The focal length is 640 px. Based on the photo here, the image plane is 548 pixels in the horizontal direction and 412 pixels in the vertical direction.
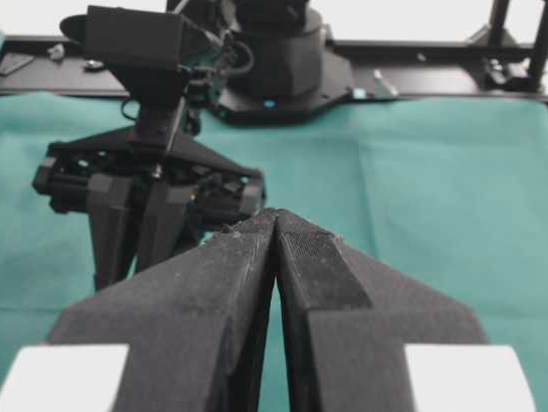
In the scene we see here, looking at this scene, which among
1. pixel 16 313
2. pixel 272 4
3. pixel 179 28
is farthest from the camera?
pixel 272 4

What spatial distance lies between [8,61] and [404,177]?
47.5cm

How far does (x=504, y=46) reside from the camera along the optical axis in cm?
80.5

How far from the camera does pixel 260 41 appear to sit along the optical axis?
649mm

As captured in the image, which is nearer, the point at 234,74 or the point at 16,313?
the point at 16,313

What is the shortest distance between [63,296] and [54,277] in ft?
0.069

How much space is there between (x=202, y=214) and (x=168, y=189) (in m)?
0.027

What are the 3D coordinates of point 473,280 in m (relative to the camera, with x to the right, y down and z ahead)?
(0.154, 0.058, 0.497)

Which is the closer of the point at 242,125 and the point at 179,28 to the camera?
the point at 179,28

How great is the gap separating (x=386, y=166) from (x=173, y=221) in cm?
32.4

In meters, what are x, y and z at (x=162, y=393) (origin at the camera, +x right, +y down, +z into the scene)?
(-0.009, 0.015, 0.051)

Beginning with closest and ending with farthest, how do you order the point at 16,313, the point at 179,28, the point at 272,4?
1. the point at 179,28
2. the point at 16,313
3. the point at 272,4

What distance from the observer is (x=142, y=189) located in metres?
0.339

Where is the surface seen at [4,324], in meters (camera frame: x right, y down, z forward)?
(-0.187, 0.082, 0.440)

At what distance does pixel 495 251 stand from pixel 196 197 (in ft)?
0.936

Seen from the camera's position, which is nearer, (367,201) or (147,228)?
(147,228)

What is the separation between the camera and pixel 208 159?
356mm

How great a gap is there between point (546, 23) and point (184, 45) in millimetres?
555

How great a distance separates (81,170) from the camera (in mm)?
360

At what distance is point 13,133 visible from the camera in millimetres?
612

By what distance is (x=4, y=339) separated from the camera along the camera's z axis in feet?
1.410

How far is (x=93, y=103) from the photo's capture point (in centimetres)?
66.7

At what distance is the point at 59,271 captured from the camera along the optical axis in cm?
48.0
